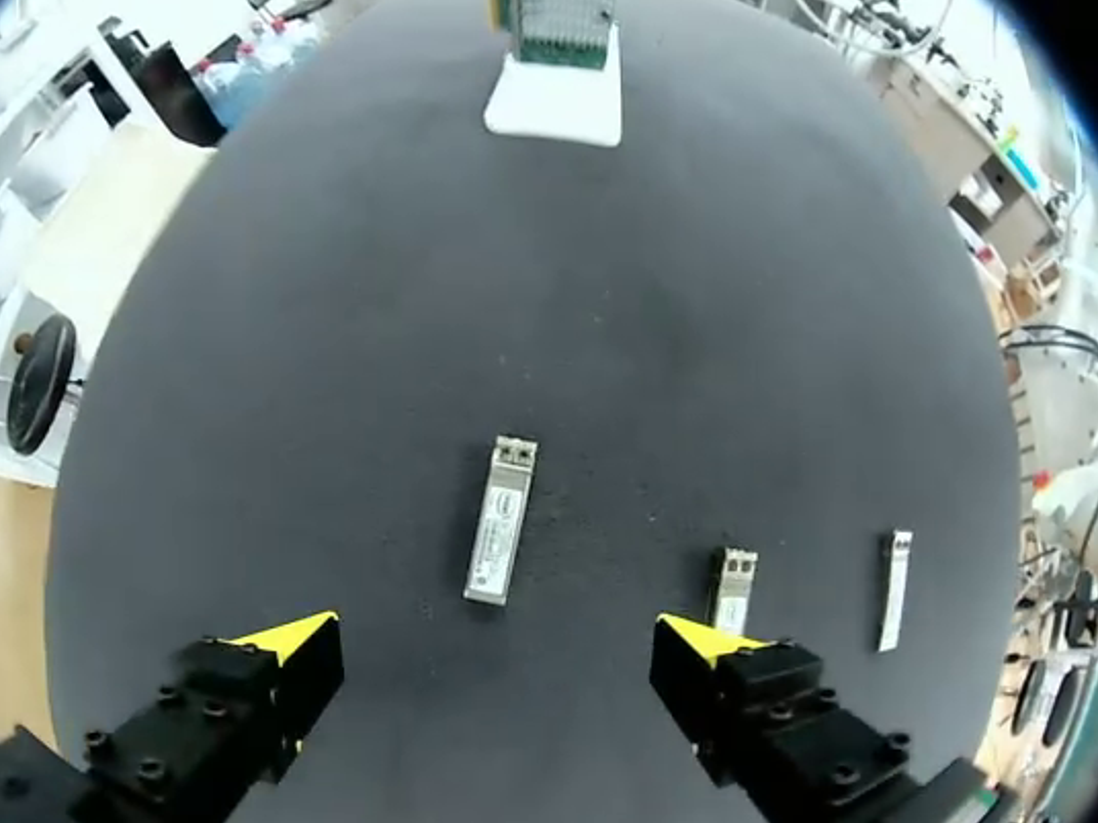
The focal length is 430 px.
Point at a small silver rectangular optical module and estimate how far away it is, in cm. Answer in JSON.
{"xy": [513, 455], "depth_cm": 15.0}
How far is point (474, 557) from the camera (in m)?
0.145
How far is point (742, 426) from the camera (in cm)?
15.4
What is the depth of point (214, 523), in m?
0.155
